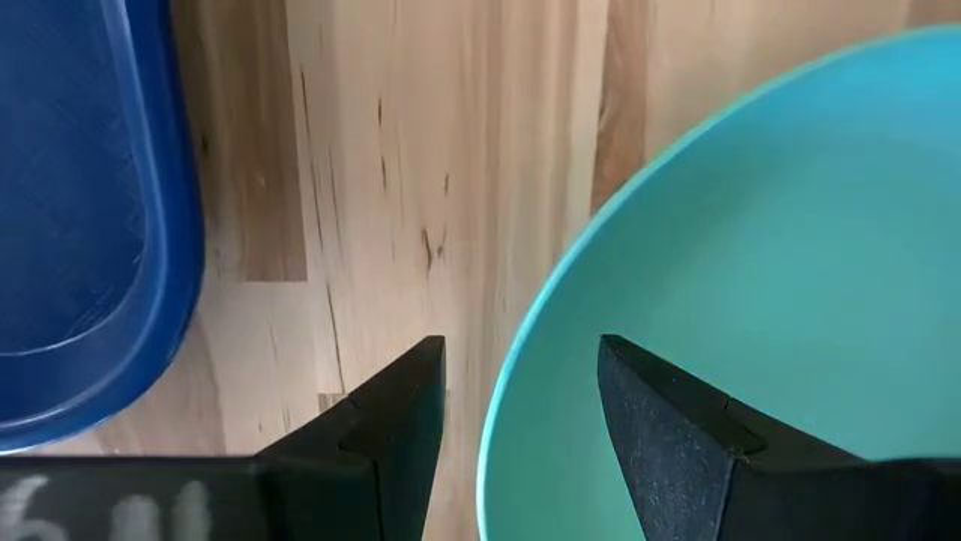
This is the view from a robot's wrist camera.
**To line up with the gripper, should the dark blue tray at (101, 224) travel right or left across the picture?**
right

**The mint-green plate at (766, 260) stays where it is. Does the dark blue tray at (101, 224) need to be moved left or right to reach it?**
right

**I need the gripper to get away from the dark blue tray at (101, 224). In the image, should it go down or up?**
down

